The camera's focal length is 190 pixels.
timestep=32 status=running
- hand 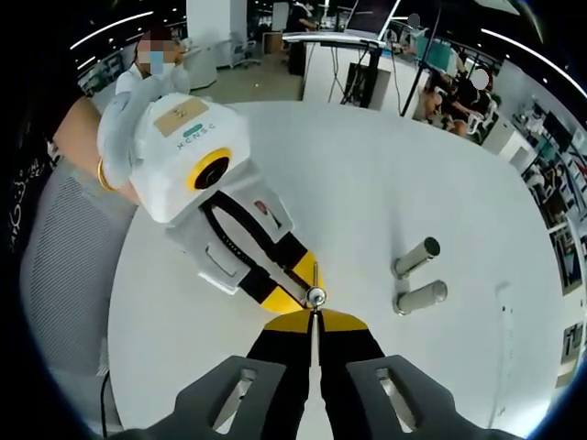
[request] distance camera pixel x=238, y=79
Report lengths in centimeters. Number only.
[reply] 232.7
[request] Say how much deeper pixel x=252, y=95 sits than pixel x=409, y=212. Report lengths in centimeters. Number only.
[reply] 168.6
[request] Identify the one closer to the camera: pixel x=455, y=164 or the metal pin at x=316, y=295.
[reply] metal pin at x=316, y=295
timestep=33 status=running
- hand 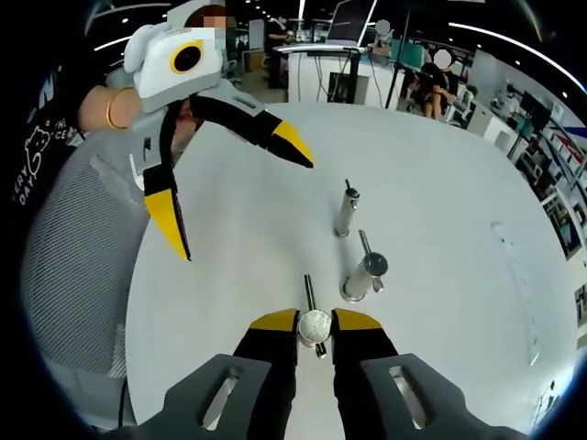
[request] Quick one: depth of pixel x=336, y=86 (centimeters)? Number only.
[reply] 192.8
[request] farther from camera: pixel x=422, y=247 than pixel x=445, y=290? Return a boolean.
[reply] True
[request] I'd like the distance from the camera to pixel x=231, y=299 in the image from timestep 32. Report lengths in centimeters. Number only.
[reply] 17.2
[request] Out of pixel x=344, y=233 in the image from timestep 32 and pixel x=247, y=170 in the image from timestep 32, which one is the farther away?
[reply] pixel x=344, y=233 in the image from timestep 32
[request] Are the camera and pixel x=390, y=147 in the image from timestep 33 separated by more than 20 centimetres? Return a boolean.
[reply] True
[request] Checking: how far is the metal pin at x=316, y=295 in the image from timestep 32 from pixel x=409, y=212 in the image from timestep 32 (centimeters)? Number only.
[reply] 18.9
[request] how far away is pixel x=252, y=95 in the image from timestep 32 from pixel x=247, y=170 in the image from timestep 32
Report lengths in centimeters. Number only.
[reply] 242.5
